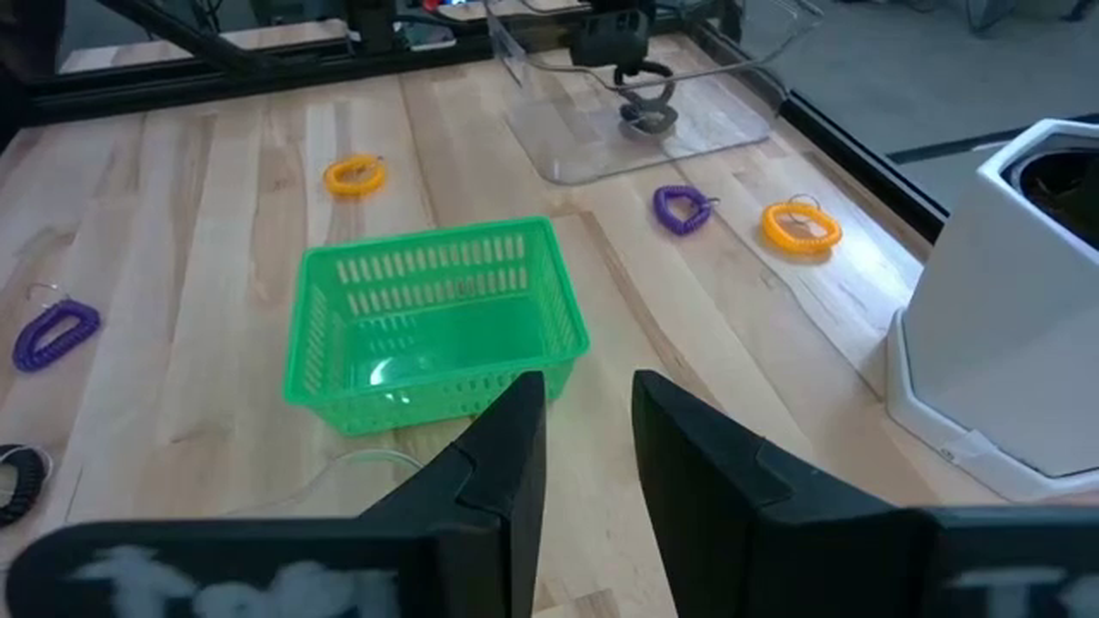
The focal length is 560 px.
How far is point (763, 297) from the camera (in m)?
0.382
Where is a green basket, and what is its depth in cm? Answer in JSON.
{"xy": [437, 311], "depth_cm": 37.4}
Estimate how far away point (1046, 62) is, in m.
2.578
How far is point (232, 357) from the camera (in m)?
0.353
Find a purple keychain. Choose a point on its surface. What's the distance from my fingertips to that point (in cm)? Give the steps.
Where the fingertips would meet: pixel (601, 400), depth ≈ 10.9 cm
Purple keychain: pixel (673, 191), depth ≈ 45.6 cm
Forward = object depth − fingertip depth = 45.6 − 10.9 = 34.7 cm
Right of the fingertips ≈ 9.3 cm
Down from the fingertips ≈ -11.1 cm
Straight-line distance = √(forward² + right² + down²) = √(34.7² + 9.3² + (-11.1)²) = 37.6 cm
